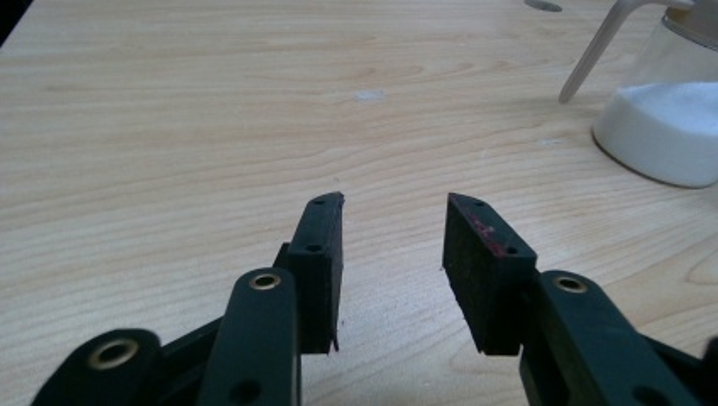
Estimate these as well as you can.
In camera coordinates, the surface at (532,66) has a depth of 329 millimeters.
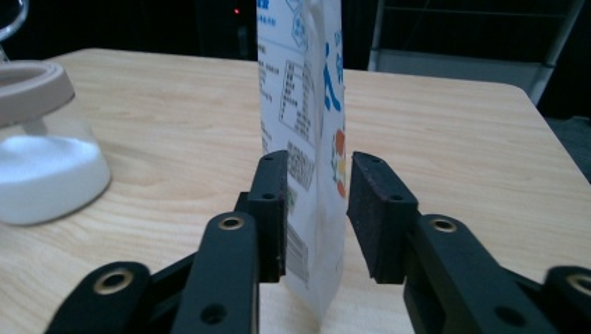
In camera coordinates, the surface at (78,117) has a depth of 215 millimeters.
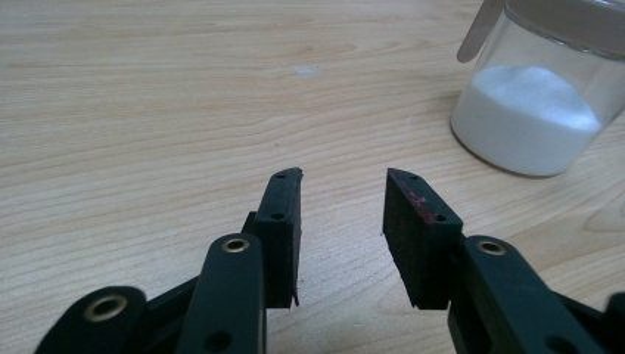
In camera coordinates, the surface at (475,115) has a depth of 194 millimeters.
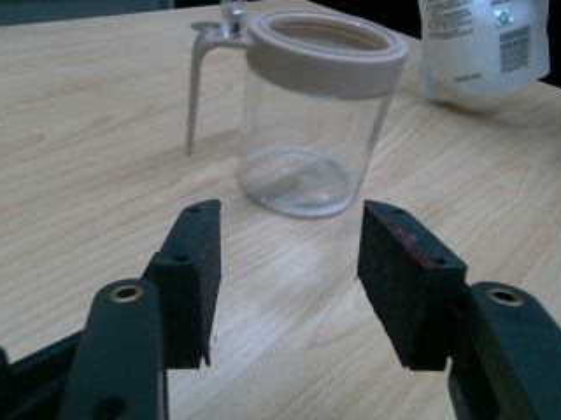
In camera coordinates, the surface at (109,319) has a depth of 59 millimeters.
